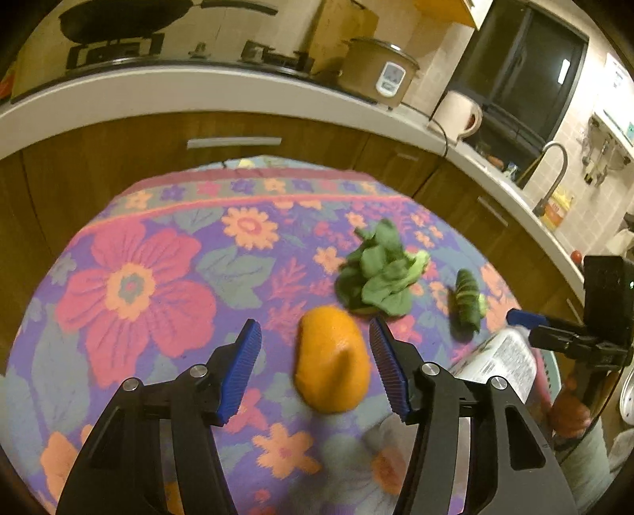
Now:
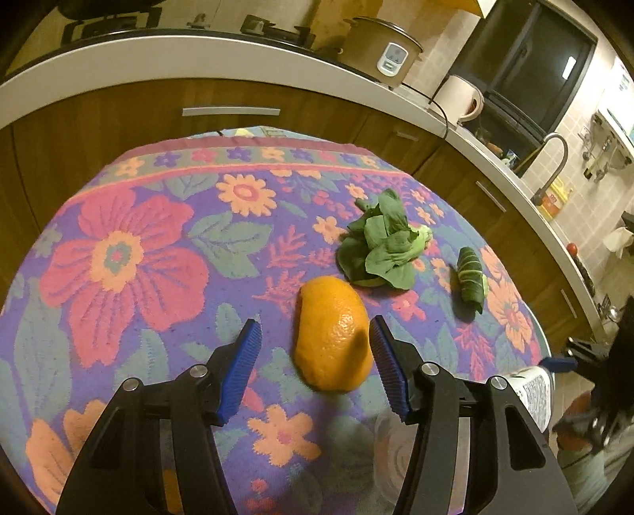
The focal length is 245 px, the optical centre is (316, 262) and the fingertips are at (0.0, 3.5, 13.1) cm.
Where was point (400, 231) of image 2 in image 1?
[396, 260]
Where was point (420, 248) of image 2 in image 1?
[417, 273]
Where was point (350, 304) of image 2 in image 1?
[347, 331]
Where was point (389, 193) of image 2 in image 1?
[385, 223]
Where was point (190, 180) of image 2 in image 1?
[197, 214]
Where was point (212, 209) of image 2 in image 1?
[218, 243]
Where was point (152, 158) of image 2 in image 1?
[159, 191]
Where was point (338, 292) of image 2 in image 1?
[336, 320]
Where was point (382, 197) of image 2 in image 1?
[379, 228]
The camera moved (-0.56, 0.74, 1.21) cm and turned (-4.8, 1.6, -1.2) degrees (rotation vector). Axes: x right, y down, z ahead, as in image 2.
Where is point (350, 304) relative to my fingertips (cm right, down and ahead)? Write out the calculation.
In image 1: (347, 331)
Lens distortion: small
Corrected for the turn = (347, 331) rotated by (4.8, -1.6, 1.2) degrees = (338, 310)
Shift in x = 338 - 350 = -12 px
Pixels from centre = 338 - 316 = 22 px
Depth = (focal length × move right - pixels from centre × move ahead) / shift = (245 × (-0.56) - 22 × 1.21) / (-12) = (-137.2 - 26.62) / (-12) = -163.82 / (-12) = 13.7 cm
Right of the camera = (x - centre x) × depth / focal length = (350 - 316) × 13.7 / 245 = 1.9 cm
Down from the camera = (y - centre y) × depth / focal length = (304 - 262) × 13.7 / 245 = 2.3 cm
Offset = (right, down, depth) - fingertips = (1.9, 2.3, 13.7) - (0.0, 3.5, 13.1) = (1.9, -1.2, 0.6) cm
Is that point where the fingertips would close? maybe
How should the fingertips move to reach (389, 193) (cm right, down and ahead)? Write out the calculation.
In image 1: (385, 223)
Lens distortion: too large to triangulate
Depth by eye ≈ 18.5 cm
Right of the camera ≈ 5.8 cm
Down from the camera ≈ -5.5 cm
Offset = (right, down, depth) - fingertips = (5.8, -5.5, 18.5) - (0.0, 3.5, 13.1) = (5.8, -9.0, 5.4) cm
Is that point where the fingertips would close? no
